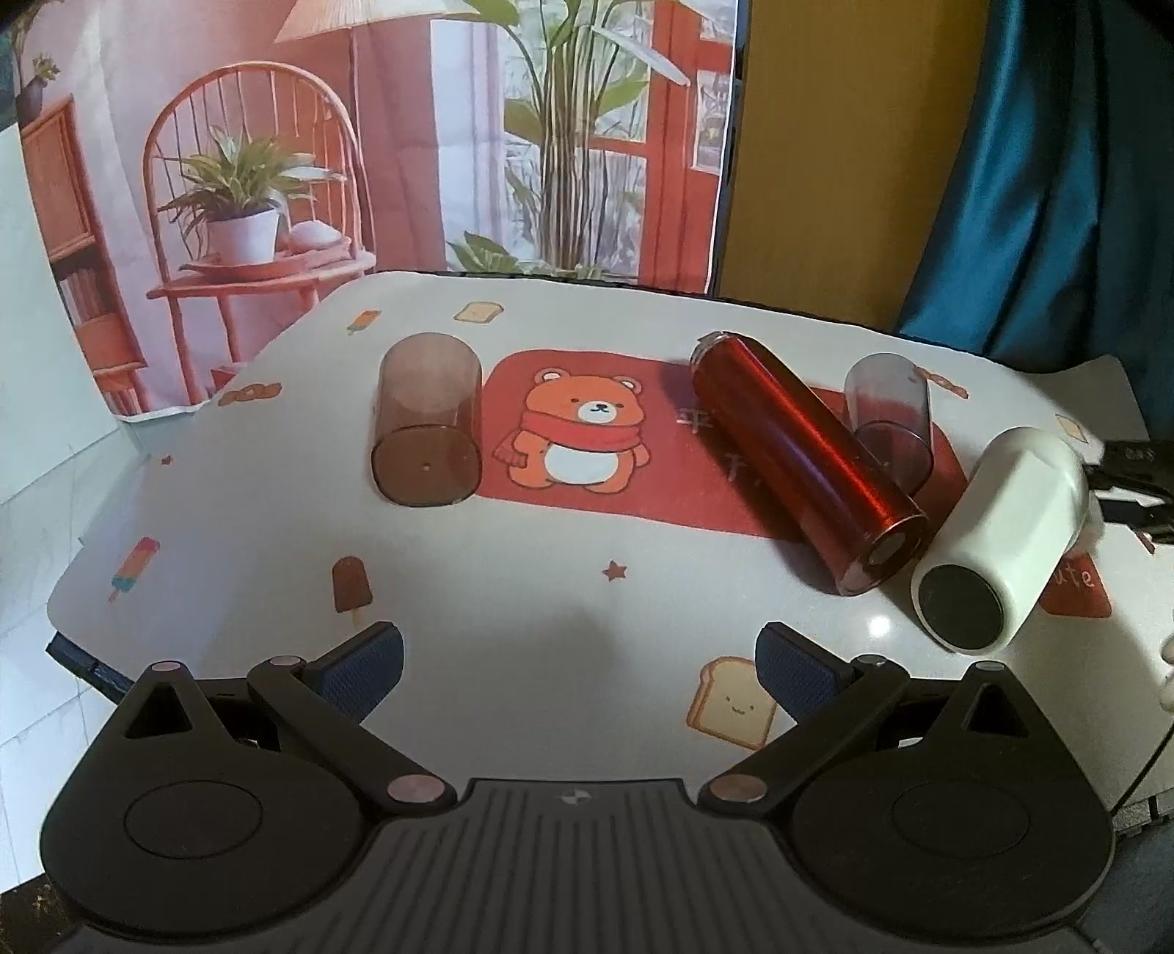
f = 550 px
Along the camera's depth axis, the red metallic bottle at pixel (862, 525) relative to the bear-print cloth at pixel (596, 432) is closer.
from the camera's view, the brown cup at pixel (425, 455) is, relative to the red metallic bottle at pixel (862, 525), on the left.
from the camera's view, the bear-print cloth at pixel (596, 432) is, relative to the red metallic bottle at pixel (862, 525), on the left.
